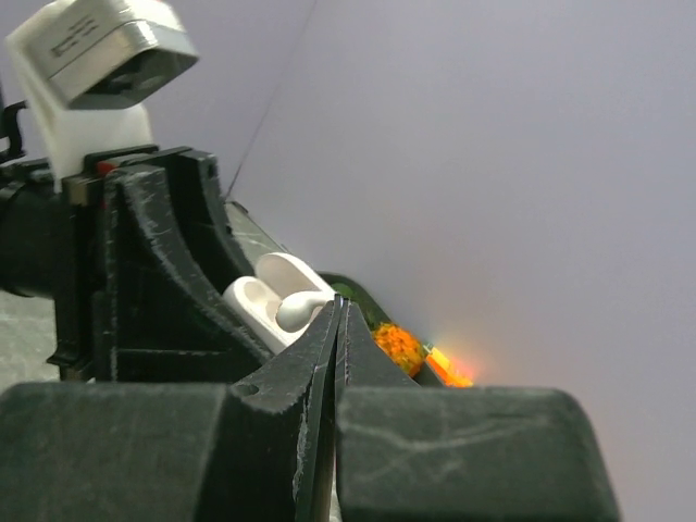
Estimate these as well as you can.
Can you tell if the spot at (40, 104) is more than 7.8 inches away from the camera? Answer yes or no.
No
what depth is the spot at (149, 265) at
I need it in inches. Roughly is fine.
That's 7 inches.
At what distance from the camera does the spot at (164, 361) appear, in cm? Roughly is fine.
Close to 19 centimetres.
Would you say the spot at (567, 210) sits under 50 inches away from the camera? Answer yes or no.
Yes
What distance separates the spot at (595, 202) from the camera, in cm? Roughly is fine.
I'd estimate 68 centimetres.
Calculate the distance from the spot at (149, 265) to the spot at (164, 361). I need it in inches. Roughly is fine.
Around 2 inches, point to point.
